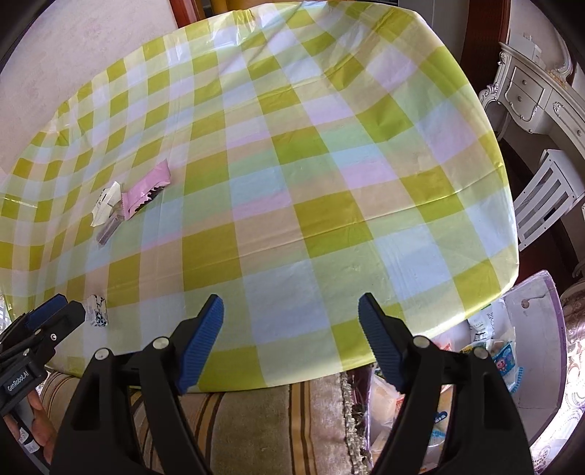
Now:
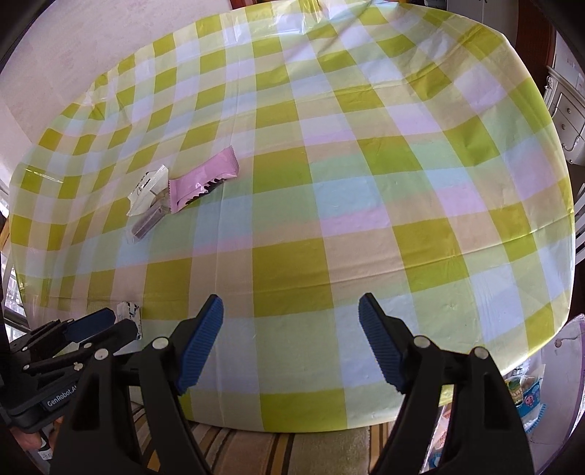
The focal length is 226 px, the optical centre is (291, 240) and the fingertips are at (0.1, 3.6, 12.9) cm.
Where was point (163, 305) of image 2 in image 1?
[121, 293]
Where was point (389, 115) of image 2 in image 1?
[304, 110]
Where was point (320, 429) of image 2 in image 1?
[241, 387]
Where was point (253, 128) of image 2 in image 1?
[188, 140]
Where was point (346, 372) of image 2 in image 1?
[257, 330]
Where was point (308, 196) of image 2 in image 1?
[225, 191]
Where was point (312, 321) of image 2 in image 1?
[226, 289]
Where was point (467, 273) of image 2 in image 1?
[371, 236]
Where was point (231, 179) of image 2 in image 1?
[167, 185]
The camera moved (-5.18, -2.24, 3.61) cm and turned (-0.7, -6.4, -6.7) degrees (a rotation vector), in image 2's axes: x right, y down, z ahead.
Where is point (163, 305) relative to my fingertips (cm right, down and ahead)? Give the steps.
Same point in image 1: (121, 293)
Lens distortion: significant, but it mostly cancels in the depth
Corrected for the turn = (121, 293) rotated by (0.7, 6.4, 6.7) degrees = (154, 269)
Shift in y = 269 − 305 = -36 px
Pixels from centre = 269 − 240 = 29 px
Depth = (focal length × move down − pixels from centre × move ahead) ÷ shift = (226 × (-2.24) − 29 × 3.61) ÷ (-36) = (-506.24 − 104.69) ÷ (-36) = -610.93 ÷ (-36) = 17.0 cm
Right of the camera ≈ -11.3 cm
Down from the camera ≈ 5.7 cm
Offset = (right, down, depth) − fingertips = (-11.3, 5.7, 17.0) − (0.1, 3.6, 12.9) = (-11.4, 2.1, 4.1) cm
Between the fingers? no
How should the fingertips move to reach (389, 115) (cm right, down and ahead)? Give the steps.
Same point in image 1: (304, 110)
Lens distortion: too large to triangulate
Depth by eye ≈ 22.5 cm
Right of the camera ≈ 11.9 cm
Down from the camera ≈ -15.2 cm
Offset = (right, down, depth) − fingertips = (11.9, -15.2, 22.5) − (0.1, 3.6, 12.9) = (11.8, -18.8, 9.6) cm
Between the fingers? no
